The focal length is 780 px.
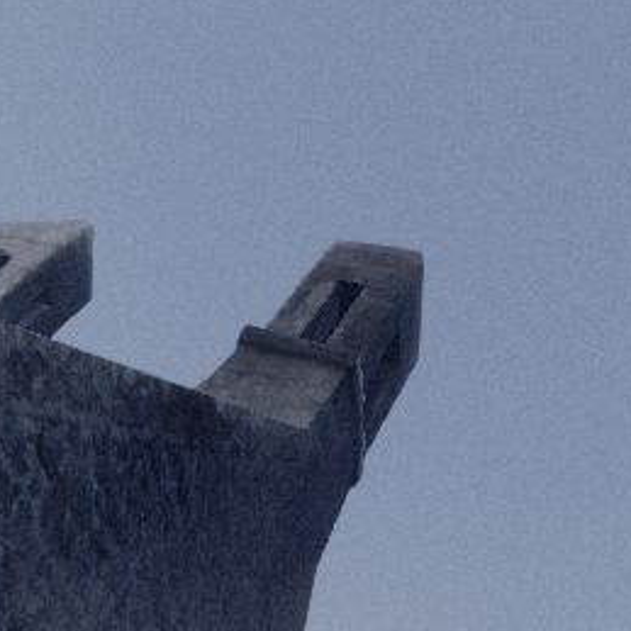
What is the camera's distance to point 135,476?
165 inches

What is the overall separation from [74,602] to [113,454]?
32.6 inches

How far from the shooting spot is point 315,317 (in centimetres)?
918

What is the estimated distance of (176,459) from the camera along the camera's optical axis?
464 cm

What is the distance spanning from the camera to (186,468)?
4798mm

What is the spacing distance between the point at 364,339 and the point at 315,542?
7.39 ft

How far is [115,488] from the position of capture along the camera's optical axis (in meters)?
4.03

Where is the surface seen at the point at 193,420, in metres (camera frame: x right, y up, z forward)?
(-0.79, -0.69, 4.81)

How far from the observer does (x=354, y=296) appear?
9672 millimetres

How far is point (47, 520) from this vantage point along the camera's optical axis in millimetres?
3504

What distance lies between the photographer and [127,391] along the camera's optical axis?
159 inches

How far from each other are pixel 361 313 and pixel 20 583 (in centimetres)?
607

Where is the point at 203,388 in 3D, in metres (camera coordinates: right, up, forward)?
(-1.18, -0.80, 7.87)

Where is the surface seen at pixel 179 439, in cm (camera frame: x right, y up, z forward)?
(-85, -78, 462)

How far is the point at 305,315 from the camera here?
9070 millimetres
